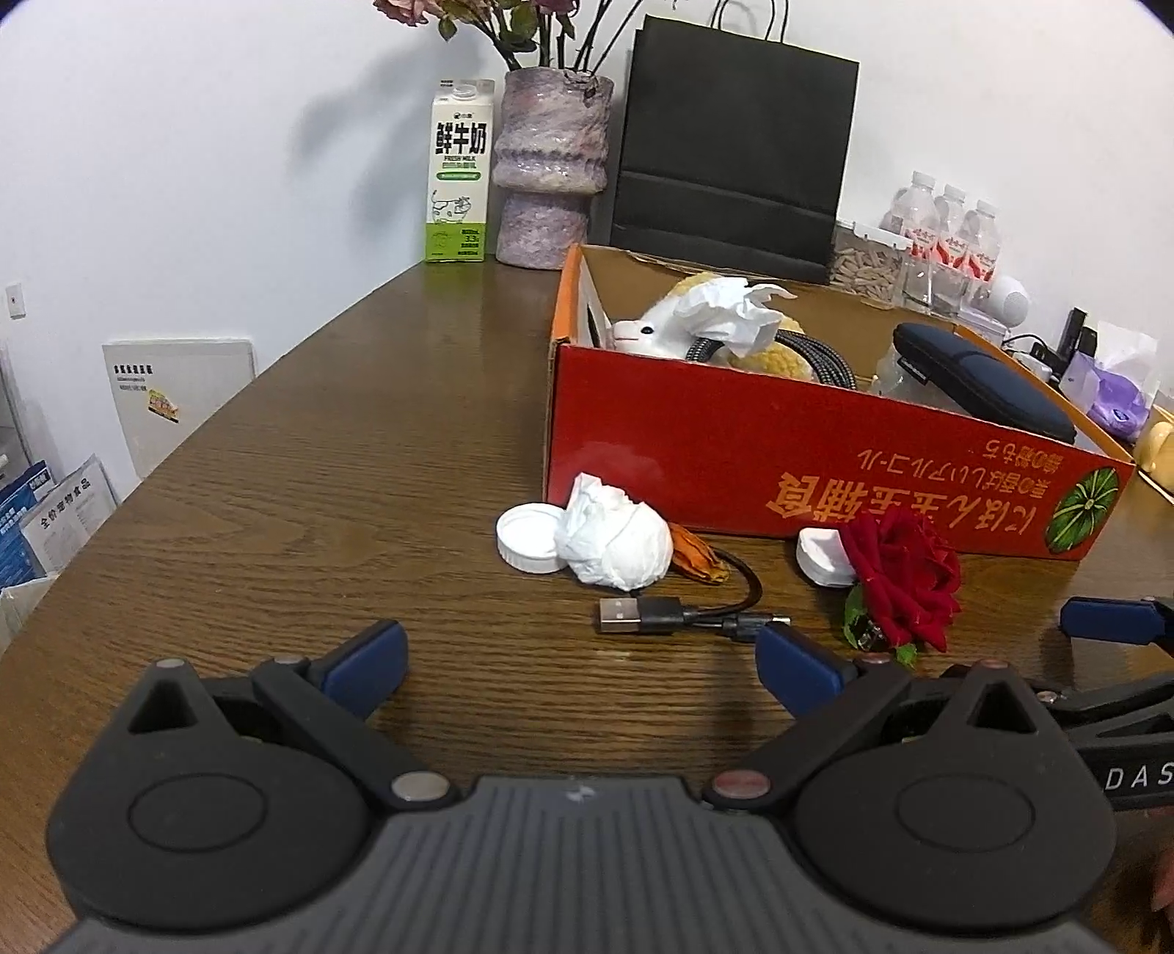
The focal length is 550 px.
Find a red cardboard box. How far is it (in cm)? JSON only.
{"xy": [723, 448], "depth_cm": 19.3}
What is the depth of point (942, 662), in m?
0.167
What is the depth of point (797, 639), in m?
0.121
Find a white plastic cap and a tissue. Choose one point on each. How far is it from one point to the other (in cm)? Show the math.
White plastic cap: at (527, 525), depth ≈ 19.5 cm
Tissue: at (613, 541), depth ≈ 17.8 cm
Difference across the image ≈ 3.0 cm
Depth difference = 19.5 - 17.8 = 1.7 cm
Total distance = √(difference across the image² + depth difference²) = √(3.0² + 1.7²) = 3.4 cm
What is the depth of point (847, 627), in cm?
17.5
